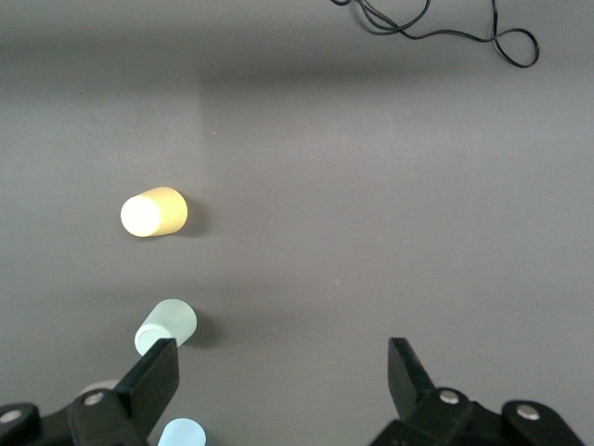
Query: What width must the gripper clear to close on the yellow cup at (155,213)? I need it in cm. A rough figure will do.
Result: From the image, the width of the yellow cup at (155,213) is estimated at 7 cm.
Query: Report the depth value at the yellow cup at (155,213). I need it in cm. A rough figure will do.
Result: The yellow cup at (155,213) has a depth from the camera of 49 cm.
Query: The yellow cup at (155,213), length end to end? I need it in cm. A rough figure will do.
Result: The maximum extent of the yellow cup at (155,213) is roughly 10 cm.
